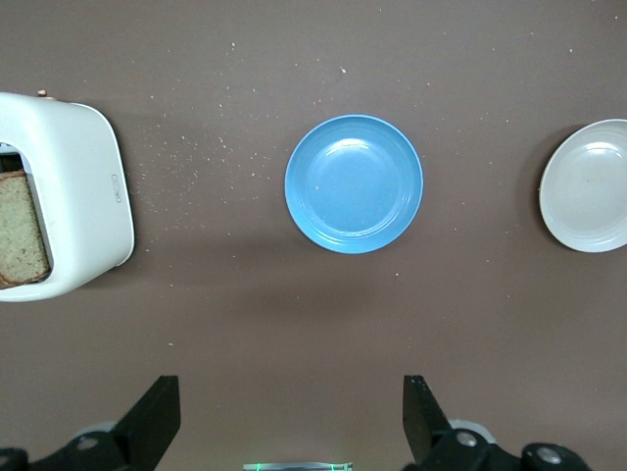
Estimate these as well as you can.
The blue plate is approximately 0.199 metres in width.
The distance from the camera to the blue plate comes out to 0.558 metres.
